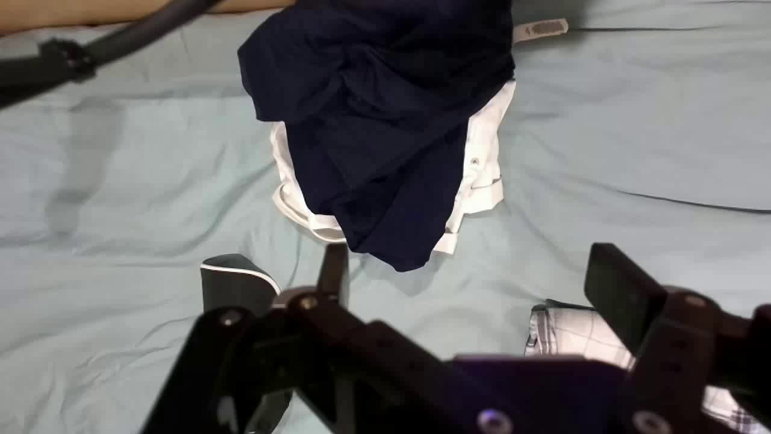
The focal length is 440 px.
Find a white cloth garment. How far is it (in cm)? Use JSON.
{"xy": [482, 159], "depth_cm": 49.5}
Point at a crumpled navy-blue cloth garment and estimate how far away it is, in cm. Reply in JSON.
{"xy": [385, 139], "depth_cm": 43.8}
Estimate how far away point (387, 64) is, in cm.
41.8
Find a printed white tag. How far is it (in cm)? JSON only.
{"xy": [542, 29], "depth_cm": 47.4}
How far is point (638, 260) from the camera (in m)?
0.519
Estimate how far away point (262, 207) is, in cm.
59.4
